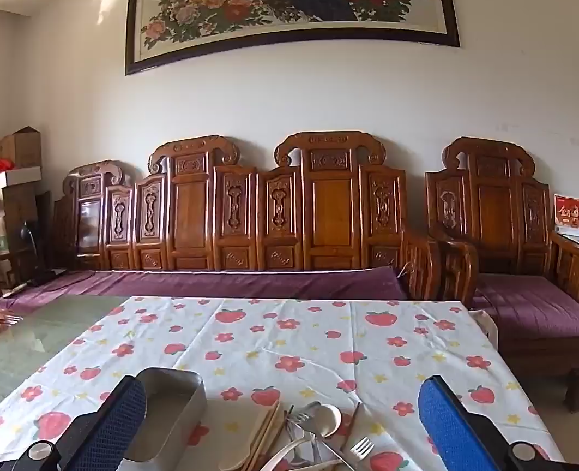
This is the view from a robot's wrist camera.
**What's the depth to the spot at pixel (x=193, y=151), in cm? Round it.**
About 166 centimeters.

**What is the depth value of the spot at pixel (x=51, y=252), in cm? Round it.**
About 182 centimeters.

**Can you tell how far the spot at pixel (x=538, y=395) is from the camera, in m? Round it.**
About 0.82 meters.

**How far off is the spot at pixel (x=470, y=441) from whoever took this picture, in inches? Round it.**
About 3 inches.

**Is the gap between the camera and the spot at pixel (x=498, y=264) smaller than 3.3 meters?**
Yes.

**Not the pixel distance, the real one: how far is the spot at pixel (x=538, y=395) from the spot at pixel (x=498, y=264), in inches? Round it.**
About 28 inches.

